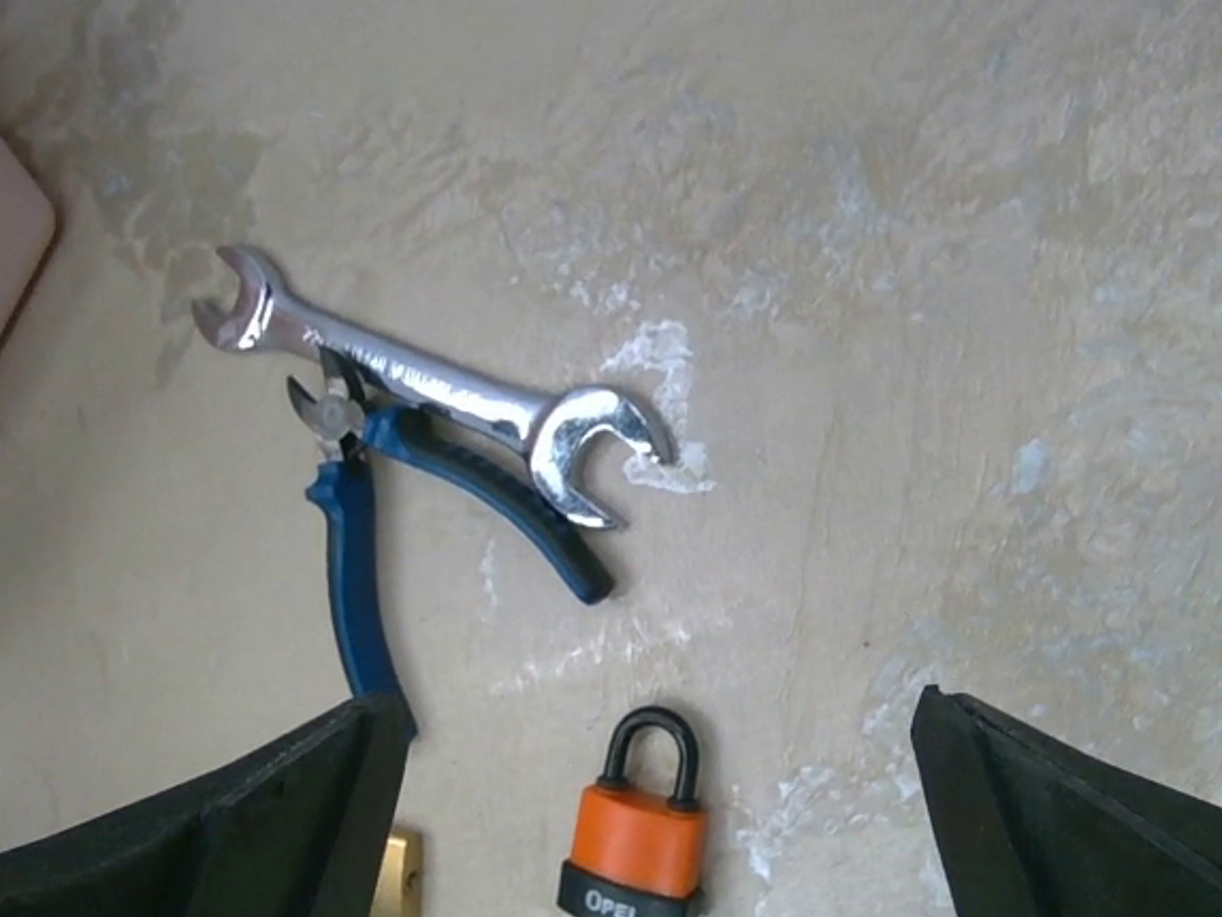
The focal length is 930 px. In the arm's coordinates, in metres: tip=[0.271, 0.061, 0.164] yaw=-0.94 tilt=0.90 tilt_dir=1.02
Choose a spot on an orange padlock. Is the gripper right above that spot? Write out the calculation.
Orange padlock: at (628, 886)
Spot straight below the gripper: (877, 609)
Gap right in the image: about -0.075 m
Gap up in the image: about -0.089 m
Image right, in the arm's axes = (cos(yaw), sin(yaw)) = (cos(-0.94), sin(-0.94)) = (0.590, -0.808)
Image up, in the arm's axes = (-sin(yaw), cos(yaw)) = (0.808, 0.590)
Move = gap right * image right + gap up * image up = -0.075 * (0.590, -0.808) + (-0.089) * (0.808, 0.590) = (-0.116, 0.008) m
New position = tip + move = (0.271, 0.061) + (-0.116, 0.008) = (0.155, 0.069) m
Distance to move = sqrt((-0.116)^2 + 0.008^2) = 0.116 m
Lined up (within 0.02 m)? 0.116 >= 0.02, so no
